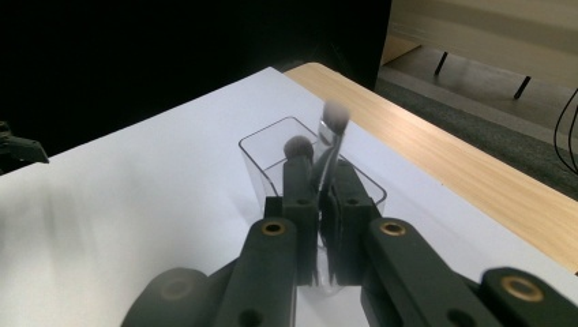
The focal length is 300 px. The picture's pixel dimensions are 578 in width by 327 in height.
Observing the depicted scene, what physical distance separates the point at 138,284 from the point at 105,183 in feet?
0.581

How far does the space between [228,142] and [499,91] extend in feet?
5.376

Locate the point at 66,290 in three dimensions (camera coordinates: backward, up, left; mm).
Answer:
(-297, -130, 225)

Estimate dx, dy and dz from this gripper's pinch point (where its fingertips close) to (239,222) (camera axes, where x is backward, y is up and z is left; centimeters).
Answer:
(-21.6, -6.0, 6.3)

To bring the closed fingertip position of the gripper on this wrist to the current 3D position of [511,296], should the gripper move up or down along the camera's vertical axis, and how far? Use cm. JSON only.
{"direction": "down", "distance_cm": 1.7}

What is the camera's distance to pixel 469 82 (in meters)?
1.618

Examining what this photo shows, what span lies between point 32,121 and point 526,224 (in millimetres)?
958

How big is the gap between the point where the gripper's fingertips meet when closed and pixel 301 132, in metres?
0.169

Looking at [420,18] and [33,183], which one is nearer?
[33,183]

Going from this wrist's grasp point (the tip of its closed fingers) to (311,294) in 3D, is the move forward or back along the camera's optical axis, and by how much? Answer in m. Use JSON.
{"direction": "forward", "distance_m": 0.150}

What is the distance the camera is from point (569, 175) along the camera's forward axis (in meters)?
1.120

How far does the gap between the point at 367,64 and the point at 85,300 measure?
1304 millimetres

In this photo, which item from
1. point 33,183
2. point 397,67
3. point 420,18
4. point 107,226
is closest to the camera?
point 107,226

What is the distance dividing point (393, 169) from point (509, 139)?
4.139 ft

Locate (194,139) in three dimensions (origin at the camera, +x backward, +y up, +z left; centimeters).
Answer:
(-44.9, 3.5, 14.3)

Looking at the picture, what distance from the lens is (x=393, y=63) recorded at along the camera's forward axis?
1871 mm

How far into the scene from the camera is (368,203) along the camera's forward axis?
0.077 meters

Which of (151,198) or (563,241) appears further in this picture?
(151,198)

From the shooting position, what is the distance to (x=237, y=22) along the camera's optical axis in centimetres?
86.0

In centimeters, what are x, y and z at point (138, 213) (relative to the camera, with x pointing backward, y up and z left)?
(-35.8, -6.2, 18.2)

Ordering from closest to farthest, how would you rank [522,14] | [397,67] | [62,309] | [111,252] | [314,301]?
[314,301], [62,309], [111,252], [522,14], [397,67]

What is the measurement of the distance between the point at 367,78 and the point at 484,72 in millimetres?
801

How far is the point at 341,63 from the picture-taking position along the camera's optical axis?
121.3cm

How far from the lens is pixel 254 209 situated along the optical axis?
34.0 centimetres

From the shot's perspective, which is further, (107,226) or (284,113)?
(284,113)

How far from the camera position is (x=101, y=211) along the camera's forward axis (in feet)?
1.207

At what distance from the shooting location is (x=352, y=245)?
3.11 inches
